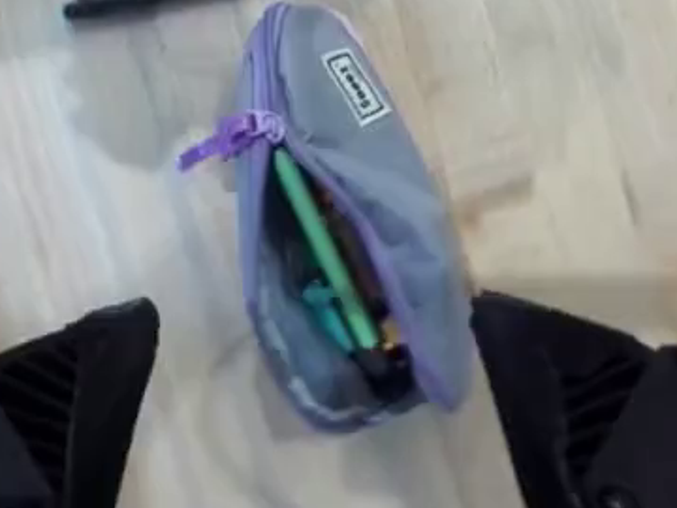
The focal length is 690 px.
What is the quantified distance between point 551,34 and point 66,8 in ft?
0.92

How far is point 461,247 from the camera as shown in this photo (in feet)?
1.28

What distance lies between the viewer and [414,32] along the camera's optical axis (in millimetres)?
391

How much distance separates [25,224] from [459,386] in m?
0.28

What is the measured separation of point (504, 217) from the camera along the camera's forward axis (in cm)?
38.7

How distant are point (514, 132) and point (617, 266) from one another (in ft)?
0.30

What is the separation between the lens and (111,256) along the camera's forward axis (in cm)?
41.6

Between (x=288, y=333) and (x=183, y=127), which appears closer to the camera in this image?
(x=288, y=333)

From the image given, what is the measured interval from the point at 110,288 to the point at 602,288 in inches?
11.26

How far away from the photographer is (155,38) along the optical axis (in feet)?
1.34

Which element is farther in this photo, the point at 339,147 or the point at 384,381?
the point at 384,381

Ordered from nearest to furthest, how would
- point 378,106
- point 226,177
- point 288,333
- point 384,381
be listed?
point 288,333 → point 378,106 → point 384,381 → point 226,177

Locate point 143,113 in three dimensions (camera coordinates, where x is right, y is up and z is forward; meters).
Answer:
(-0.117, 0.084, 0.411)

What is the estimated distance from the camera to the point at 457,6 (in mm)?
388

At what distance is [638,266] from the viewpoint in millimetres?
378

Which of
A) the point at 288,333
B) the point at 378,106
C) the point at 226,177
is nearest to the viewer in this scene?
the point at 288,333

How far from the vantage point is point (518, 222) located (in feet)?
1.27

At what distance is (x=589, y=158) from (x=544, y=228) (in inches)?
1.74

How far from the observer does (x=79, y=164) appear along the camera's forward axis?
41.7cm

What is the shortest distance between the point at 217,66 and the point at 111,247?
0.414ft

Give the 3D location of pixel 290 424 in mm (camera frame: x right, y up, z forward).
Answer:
(-29, -101, 404)

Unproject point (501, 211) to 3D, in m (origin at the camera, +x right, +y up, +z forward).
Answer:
(0.090, 0.023, 0.387)

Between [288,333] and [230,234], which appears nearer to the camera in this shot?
[288,333]
